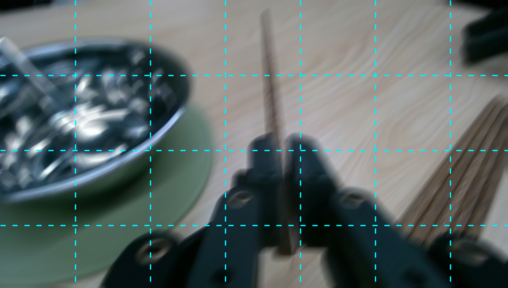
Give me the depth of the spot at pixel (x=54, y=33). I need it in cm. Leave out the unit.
30.9
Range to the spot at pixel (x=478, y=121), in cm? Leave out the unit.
21.6
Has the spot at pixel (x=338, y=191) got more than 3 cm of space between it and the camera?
yep
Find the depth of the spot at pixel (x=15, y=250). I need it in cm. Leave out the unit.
12.9
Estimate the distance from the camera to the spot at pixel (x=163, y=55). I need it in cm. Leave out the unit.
17.3
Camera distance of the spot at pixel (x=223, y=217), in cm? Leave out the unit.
6.5
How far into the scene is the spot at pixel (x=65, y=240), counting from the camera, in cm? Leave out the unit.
13.2
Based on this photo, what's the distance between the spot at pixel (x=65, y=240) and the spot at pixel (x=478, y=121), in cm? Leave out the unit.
30.5
